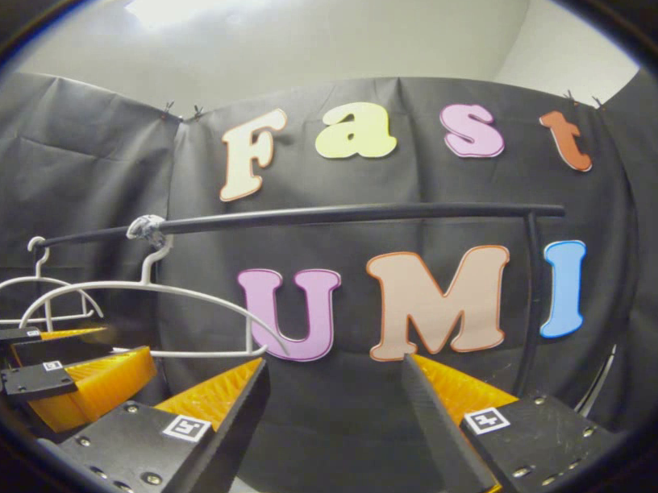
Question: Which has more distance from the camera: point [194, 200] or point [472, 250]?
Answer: point [194, 200]

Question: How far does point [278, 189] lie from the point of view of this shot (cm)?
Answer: 73.2

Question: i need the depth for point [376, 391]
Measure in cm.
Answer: 55.9

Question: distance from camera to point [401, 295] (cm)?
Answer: 57.5

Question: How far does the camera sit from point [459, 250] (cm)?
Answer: 56.3

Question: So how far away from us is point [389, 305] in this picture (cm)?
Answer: 58.2

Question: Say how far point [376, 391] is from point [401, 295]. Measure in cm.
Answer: 30.2

